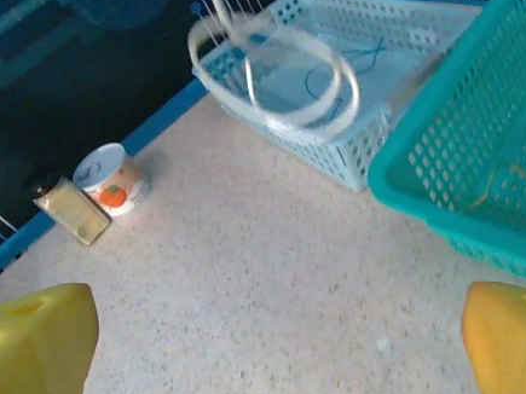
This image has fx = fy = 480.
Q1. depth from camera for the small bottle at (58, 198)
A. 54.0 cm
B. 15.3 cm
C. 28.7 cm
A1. A

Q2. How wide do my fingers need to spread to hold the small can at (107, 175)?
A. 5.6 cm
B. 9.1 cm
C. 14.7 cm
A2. B

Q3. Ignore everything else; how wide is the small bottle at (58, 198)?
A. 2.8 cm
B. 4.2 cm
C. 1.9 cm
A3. B

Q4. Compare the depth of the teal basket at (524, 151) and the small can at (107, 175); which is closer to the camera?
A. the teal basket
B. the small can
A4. A

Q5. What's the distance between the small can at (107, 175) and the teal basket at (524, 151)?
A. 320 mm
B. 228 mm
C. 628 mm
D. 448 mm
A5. D

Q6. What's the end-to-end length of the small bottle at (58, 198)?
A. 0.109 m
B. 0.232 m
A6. A

